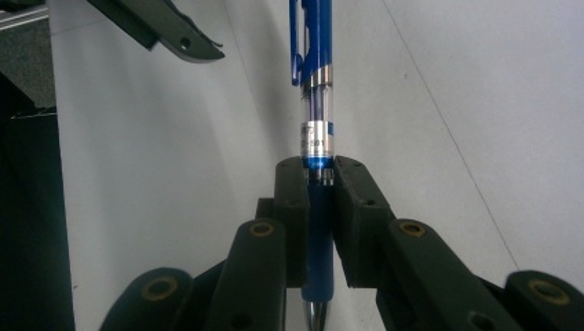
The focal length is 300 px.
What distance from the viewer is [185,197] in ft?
0.496

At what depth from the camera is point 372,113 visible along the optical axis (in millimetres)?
160

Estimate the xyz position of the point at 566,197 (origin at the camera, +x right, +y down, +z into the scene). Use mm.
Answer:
(134, 16, 145)

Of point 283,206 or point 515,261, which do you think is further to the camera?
point 515,261

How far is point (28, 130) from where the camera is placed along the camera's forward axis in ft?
0.794

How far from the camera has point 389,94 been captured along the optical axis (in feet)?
0.535

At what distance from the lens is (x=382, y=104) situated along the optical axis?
0.162m

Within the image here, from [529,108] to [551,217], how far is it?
5.7 cm

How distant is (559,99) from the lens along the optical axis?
15.8 centimetres

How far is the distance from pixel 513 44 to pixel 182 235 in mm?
207

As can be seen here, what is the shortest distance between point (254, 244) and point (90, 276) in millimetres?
125

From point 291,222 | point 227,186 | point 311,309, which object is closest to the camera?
point 291,222

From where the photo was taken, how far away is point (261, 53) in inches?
6.77

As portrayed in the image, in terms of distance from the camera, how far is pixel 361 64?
0.553 feet

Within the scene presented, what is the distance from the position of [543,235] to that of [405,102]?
3.57 inches

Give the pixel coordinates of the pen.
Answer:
(317, 88)

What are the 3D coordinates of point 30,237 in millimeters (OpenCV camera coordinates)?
(-165, 46, 189)

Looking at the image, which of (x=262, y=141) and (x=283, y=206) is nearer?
(x=283, y=206)
